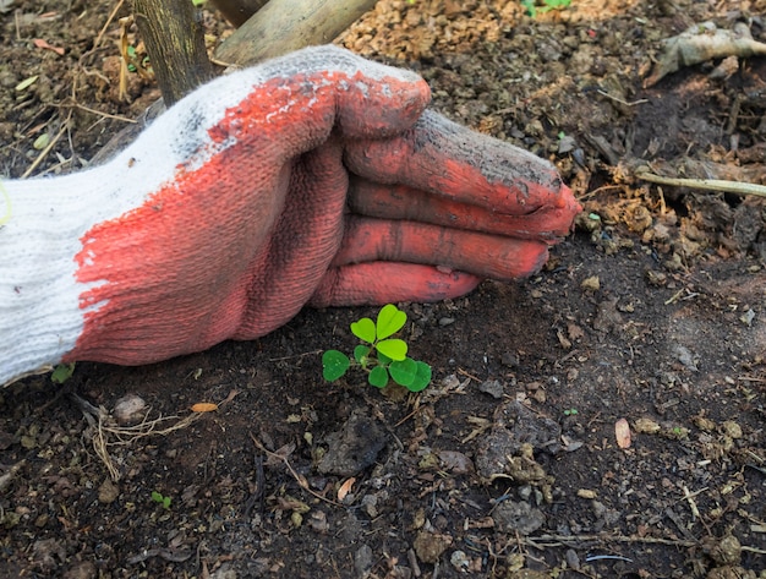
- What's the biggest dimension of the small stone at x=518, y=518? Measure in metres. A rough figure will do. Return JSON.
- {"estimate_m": 0.02}
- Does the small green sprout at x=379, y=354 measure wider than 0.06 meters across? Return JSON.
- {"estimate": false}
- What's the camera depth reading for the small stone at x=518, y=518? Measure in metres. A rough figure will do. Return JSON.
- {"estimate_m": 0.36}
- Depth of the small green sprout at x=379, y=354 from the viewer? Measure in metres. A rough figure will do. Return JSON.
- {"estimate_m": 0.40}
